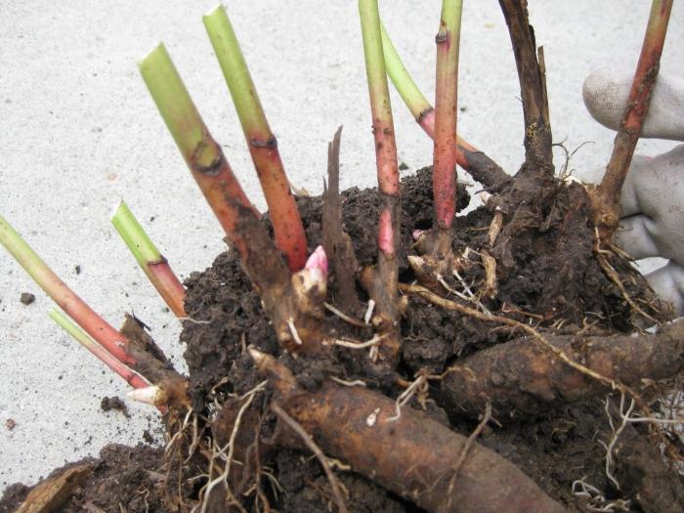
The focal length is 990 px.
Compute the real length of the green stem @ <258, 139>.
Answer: 0.094 m.
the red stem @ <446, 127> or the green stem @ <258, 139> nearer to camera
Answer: The green stem.
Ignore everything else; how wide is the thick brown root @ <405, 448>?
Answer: 0.030 m.
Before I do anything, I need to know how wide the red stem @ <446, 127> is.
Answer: 0.008 m.
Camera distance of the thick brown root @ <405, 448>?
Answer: 0.360 m.
